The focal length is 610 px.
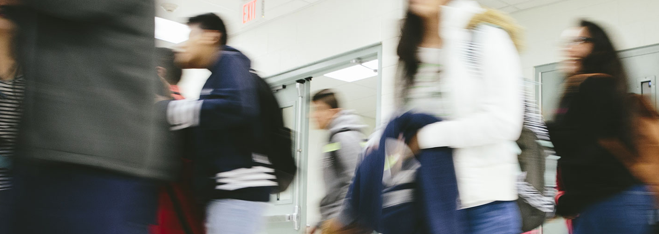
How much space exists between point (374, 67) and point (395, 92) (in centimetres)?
678

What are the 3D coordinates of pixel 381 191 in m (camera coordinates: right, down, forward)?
(0.14, 0.20, 1.63)

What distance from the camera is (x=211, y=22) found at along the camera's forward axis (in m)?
2.21

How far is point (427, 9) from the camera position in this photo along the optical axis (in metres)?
1.58

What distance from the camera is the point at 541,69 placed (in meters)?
5.51

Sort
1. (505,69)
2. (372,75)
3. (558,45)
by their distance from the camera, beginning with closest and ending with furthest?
(505,69) → (558,45) → (372,75)

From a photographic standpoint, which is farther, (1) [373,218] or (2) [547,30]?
(2) [547,30]

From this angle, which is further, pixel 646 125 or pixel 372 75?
pixel 372 75

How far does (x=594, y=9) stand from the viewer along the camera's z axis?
519cm

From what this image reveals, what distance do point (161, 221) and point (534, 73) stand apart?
441 cm

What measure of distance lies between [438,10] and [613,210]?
2.50 ft

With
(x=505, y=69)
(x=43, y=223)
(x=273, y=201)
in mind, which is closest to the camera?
(x=43, y=223)

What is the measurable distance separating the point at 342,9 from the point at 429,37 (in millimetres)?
4080

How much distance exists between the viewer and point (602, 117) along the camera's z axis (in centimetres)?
183

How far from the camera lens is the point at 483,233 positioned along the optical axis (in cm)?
135

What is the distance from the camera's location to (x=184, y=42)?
2235 millimetres

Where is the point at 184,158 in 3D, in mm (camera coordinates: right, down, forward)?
(-477, 137, 1989)

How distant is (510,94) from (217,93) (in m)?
0.98

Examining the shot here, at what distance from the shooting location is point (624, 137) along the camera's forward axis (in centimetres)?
181

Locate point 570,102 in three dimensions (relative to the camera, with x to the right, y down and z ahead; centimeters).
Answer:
(76, -5, 192)

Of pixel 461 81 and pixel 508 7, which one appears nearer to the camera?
pixel 461 81

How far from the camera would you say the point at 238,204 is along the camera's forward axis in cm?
189

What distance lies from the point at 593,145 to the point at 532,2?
398cm
